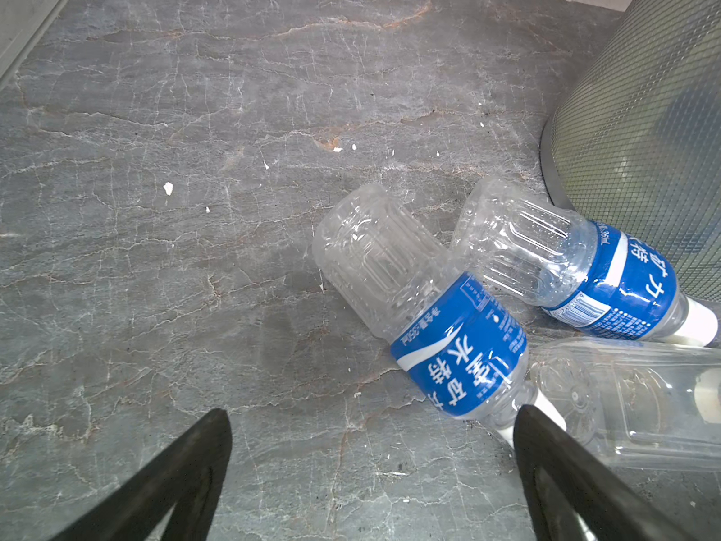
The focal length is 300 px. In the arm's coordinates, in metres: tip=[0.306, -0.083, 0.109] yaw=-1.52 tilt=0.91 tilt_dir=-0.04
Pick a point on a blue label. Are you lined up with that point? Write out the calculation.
Blue label: pixel (460, 350)
Where the gripper would land if lowered vertically: (352, 419)
Gap right in the picture ~ 0.047 m
Gap up in the picture ~ 0.029 m
Picture right, in the arm's axes = (cos(yaw), sin(yaw)) = (cos(-1.52), sin(-1.52)) = (0.051, -0.999)
Picture up, in the arm's axes = (-sin(yaw), cos(yaw)) = (0.999, 0.051)
Move = gap right * picture right + gap up * picture up = 0.047 * (0.051, -0.999) + 0.029 * (0.999, 0.051) = (0.031, -0.045) m
Target = tip + move = (0.306, -0.083) + (0.031, -0.045) = (0.337, -0.128) m
Length of the move = sqrt(0.031**2 + (-0.045)**2) = 0.055 m
Lined up (within 0.02 m)? 0.055 >= 0.02, so no
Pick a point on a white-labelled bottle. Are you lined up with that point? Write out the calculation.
White-labelled bottle: pixel (685, 384)
Where the gripper would land if lowered vertically: (352, 419)
Gap right in the picture ~ 0.178 m
Gap up in the picture ~ 0.015 m
Picture right, in the arm's axes = (cos(yaw), sin(yaw)) = (cos(-1.52), sin(-1.52)) = (0.051, -0.999)
Picture up, in the arm's axes = (-sin(yaw), cos(yaw)) = (0.999, 0.051)
Move = gap right * picture right + gap up * picture up = 0.178 * (0.051, -0.999) + 0.015 * (0.999, 0.051) = (0.024, -0.177) m
Target = tip + move = (0.306, -0.083) + (0.024, -0.177) = (0.330, -0.260) m
Length of the move = sqrt(0.024**2 + (-0.177)**2) = 0.179 m
Lined up (within 0.02 m)? 0.179 >= 0.02, so no
